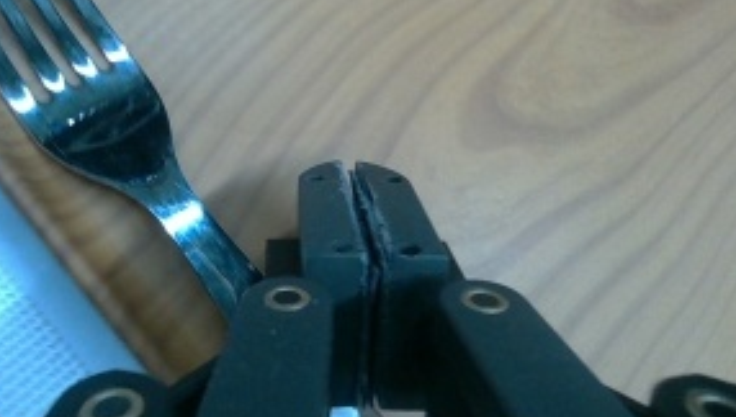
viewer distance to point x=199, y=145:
11cm
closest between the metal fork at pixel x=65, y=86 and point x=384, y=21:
the metal fork at pixel x=65, y=86
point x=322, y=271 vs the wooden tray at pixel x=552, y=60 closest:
point x=322, y=271
